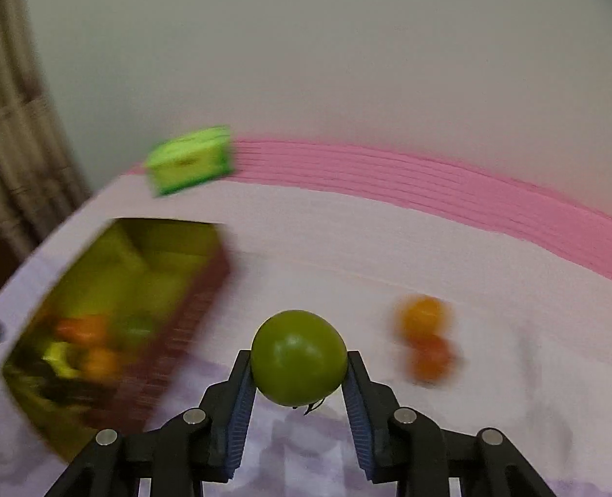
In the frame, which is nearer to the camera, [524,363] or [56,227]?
[524,363]

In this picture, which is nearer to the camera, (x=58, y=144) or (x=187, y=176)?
(x=187, y=176)

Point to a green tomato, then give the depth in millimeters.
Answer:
[299,356], 96 millimeters

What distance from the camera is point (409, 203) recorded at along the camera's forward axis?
33.9 centimetres

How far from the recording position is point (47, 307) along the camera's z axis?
0.23m

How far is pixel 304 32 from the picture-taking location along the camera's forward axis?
0.37 meters

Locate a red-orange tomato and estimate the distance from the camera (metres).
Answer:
(431, 359), 0.170 metres

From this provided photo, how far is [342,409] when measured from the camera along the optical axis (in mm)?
176

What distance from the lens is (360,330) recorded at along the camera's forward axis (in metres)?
0.22

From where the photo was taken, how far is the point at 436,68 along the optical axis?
1.090ft

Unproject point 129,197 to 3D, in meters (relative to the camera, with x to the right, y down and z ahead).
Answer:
(-0.306, -0.097, 0.456)

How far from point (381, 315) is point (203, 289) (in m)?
0.15

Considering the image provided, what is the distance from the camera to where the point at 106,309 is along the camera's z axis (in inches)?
10.33

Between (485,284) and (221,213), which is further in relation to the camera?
(221,213)

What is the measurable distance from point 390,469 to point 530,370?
19.1cm

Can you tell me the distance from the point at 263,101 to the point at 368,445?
53.1cm

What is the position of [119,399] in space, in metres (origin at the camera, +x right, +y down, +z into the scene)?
(-0.122, 0.095, 0.149)

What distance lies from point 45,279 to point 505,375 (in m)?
0.56

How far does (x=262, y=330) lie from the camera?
0.353ft
